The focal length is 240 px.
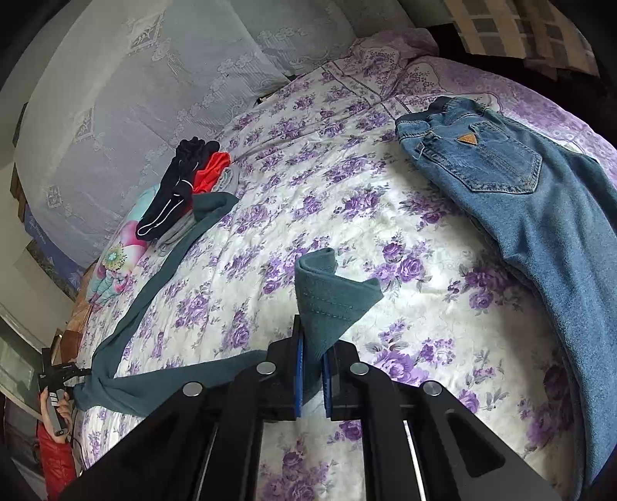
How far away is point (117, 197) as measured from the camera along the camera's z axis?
0.752 meters

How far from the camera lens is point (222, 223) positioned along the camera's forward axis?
41.0 centimetres

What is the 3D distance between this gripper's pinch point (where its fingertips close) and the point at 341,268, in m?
0.082

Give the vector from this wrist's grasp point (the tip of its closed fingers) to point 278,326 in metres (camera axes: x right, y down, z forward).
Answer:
(-0.028, 0.017, 0.068)

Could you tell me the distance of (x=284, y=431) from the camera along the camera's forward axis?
129 mm

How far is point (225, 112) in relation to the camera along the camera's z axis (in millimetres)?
575

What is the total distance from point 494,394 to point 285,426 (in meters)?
0.129

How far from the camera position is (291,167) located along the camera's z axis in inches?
15.78

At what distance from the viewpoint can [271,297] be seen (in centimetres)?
22.2

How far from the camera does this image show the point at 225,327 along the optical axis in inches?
9.14

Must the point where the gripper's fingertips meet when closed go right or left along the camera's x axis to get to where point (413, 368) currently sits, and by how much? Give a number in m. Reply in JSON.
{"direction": "right", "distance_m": 0.058}

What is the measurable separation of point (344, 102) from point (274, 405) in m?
0.571

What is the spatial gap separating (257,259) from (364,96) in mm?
439

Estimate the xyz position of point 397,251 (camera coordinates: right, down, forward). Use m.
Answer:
(0.069, -0.009, 0.179)

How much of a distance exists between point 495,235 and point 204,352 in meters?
0.278

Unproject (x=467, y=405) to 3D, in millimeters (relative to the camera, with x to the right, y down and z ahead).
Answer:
(81, 74, 86)

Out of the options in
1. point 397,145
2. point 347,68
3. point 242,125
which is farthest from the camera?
point 242,125

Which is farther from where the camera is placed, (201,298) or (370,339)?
(201,298)

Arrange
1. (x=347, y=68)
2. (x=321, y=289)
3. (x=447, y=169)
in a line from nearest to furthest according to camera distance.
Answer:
(x=321, y=289) → (x=447, y=169) → (x=347, y=68)

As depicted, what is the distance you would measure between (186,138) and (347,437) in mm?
867

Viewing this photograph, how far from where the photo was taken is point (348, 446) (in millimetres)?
104

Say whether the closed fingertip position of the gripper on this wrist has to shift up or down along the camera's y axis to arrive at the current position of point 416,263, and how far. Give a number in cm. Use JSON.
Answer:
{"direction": "up", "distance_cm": 3.6}

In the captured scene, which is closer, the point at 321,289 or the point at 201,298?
the point at 321,289

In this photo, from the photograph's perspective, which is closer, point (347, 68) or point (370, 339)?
point (370, 339)

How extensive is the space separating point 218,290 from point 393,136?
332 millimetres

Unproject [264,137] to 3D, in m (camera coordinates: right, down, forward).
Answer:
(-0.113, -0.315, 0.528)

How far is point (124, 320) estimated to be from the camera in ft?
1.235
